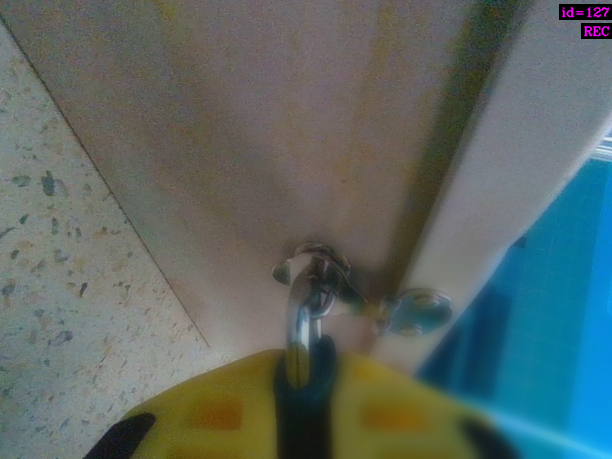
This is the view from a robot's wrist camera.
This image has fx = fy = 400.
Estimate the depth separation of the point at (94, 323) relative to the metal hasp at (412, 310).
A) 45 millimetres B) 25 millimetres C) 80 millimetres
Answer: B) 25 millimetres
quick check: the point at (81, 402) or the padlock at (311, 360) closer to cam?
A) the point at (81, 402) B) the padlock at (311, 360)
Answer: B) the padlock at (311, 360)
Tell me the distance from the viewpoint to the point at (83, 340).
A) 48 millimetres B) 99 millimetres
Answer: B) 99 millimetres
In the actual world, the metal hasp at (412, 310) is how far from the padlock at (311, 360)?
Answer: 22 millimetres
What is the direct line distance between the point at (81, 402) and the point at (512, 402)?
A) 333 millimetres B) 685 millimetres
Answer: B) 685 millimetres
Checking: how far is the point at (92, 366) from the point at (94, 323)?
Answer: 14 millimetres
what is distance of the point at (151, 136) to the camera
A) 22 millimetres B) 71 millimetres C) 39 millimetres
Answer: B) 71 millimetres
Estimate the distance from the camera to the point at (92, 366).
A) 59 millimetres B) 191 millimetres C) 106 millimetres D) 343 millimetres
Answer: C) 106 millimetres
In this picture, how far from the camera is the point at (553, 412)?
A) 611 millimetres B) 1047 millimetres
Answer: A) 611 millimetres
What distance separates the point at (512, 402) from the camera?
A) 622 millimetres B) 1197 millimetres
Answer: A) 622 millimetres
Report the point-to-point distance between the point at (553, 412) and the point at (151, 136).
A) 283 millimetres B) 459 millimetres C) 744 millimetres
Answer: C) 744 millimetres
